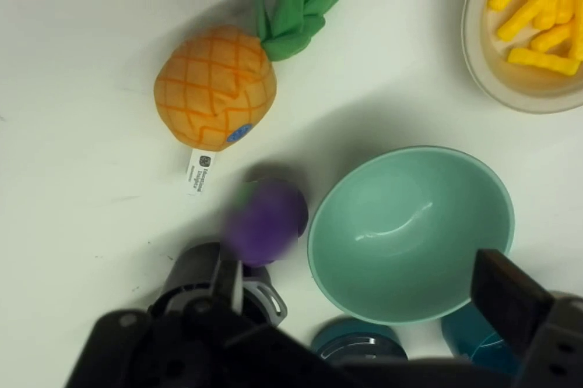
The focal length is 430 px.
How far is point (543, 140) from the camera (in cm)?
40.8
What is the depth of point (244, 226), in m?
0.386
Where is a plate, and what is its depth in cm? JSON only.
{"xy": [554, 91], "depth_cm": 36.2}
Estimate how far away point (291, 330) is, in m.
0.510
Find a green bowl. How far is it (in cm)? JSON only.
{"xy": [410, 233], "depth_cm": 42.9}
